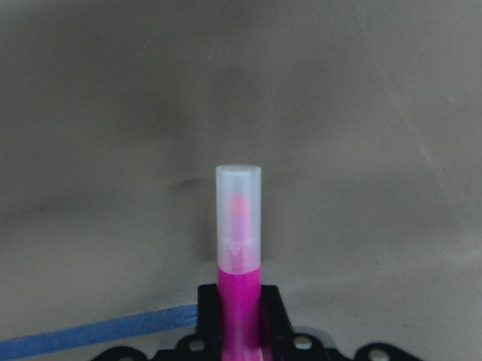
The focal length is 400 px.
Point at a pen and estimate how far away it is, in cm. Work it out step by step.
Pixel: (237, 181)
Edges: (218, 268), (259, 268)
Size in the image = 259 - 218 = 41 px
Actual size ≈ 1.5 cm
Distance = focal length * actual size / size in the image = 400 * 1.5 / 41 = 14.6 cm
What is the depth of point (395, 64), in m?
0.15
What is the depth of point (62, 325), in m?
0.17
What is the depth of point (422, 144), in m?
0.15
